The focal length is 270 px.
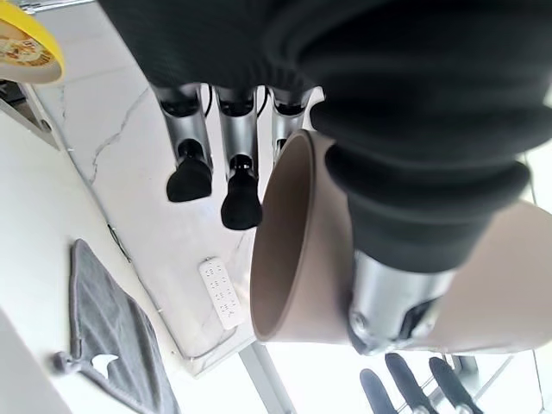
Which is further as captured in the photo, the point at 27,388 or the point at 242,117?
the point at 27,388

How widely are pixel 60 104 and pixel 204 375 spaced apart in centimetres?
78.1

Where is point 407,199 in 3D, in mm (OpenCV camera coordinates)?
(27, -5, 57)

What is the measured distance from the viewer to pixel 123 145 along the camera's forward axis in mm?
671

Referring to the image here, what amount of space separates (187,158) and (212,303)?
0.700m

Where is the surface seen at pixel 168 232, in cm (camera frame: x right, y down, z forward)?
(-30.5, 3.0, 71.5)

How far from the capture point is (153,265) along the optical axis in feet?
2.296

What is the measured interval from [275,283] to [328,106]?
4.40 inches

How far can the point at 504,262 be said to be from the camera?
0.105 m

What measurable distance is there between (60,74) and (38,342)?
421 mm

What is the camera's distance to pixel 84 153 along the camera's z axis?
2.091 ft

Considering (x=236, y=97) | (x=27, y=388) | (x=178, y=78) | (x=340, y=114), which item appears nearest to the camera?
(x=340, y=114)

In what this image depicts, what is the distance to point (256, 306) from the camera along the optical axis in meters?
0.146

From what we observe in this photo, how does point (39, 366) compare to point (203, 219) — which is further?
point (203, 219)

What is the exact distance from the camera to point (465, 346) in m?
0.118

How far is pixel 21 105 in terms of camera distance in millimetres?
463

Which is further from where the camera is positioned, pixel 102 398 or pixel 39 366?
pixel 102 398

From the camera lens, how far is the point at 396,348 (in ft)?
0.325

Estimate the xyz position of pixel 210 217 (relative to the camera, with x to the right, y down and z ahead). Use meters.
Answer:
(-0.206, -0.010, 0.759)

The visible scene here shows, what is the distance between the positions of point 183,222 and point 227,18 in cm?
72.0

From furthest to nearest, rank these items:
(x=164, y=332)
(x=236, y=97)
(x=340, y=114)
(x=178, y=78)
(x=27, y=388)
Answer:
(x=164, y=332) > (x=27, y=388) > (x=236, y=97) > (x=178, y=78) > (x=340, y=114)

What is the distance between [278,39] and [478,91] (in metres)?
0.041

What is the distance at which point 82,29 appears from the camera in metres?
0.633
